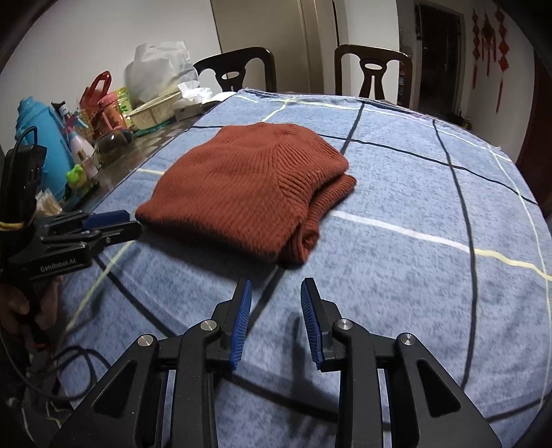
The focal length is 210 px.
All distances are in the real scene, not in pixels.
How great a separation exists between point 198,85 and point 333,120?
0.506m

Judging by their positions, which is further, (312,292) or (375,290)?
(375,290)

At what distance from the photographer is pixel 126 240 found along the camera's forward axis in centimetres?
16.4

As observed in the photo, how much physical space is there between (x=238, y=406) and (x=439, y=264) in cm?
17.7

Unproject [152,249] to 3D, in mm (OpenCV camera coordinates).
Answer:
(-120, 18, 185)

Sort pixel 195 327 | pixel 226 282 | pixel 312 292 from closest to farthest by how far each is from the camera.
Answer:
pixel 195 327
pixel 312 292
pixel 226 282

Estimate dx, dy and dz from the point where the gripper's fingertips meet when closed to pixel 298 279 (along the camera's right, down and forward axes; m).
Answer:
(0.016, -0.002, 0.018)

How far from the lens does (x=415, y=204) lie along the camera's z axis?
0.179m

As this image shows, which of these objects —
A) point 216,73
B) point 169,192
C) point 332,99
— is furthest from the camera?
point 216,73

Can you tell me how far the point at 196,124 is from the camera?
0.395m

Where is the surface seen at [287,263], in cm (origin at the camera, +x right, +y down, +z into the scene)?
(1.0, 2.4, 15.7)

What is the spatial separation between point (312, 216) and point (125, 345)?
185mm

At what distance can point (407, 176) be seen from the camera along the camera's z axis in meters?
0.209

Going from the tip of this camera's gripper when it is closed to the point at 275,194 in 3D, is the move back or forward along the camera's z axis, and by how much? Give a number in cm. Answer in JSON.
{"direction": "forward", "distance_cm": 2.2}

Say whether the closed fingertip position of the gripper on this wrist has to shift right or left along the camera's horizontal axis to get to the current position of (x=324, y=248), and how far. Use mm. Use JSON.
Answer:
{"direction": "right", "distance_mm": 38}

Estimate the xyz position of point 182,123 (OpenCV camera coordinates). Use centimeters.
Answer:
(-25.6, -30.1, 49.7)

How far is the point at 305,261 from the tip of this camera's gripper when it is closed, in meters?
0.036

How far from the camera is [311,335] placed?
8.3 cm

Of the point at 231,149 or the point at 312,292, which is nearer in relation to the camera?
the point at 312,292

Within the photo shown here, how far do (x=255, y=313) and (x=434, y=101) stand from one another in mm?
3859

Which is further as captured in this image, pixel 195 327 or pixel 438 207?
pixel 438 207

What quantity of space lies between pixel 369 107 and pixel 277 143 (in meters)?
0.291

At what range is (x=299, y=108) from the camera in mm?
382

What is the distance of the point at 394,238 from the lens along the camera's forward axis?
0.157 meters

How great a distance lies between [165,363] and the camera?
6.1 cm

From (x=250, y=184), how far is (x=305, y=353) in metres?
0.130

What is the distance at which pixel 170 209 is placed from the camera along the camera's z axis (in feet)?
0.561
